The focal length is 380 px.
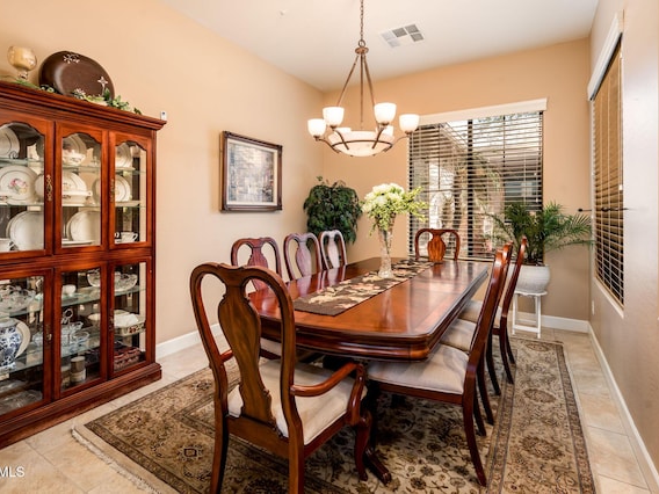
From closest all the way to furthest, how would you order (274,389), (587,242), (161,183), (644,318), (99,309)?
(274,389)
(644,318)
(99,309)
(161,183)
(587,242)

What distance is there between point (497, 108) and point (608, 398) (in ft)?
10.3

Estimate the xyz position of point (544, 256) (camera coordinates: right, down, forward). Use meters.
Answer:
(2.35, 0.11, 4.24)

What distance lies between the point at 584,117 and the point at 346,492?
4227 millimetres

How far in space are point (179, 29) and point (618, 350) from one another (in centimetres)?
426

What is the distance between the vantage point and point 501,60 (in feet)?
14.3

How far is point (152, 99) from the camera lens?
3112 millimetres

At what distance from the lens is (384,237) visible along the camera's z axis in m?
2.68

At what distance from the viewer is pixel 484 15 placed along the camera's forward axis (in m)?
3.51

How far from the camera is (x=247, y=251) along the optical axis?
4507mm

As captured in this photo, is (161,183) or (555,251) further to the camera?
(555,251)

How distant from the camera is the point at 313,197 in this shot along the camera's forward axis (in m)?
5.00

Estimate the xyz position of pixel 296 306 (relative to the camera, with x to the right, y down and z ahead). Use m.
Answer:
(-0.17, 0.30, 1.87)

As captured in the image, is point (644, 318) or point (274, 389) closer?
point (274, 389)

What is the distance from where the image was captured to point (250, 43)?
13.0ft

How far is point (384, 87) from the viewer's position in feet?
16.6

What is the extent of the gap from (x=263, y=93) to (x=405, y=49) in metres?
1.65

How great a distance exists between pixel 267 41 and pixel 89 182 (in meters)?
2.48

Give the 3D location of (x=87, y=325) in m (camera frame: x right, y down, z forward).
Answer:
(-1.59, 0.51, 2.40)

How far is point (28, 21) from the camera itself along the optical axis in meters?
2.35

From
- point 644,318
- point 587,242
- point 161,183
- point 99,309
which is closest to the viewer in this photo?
point 644,318

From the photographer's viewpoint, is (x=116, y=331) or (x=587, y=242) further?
(x=587, y=242)

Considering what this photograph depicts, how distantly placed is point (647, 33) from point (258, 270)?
2.24 meters
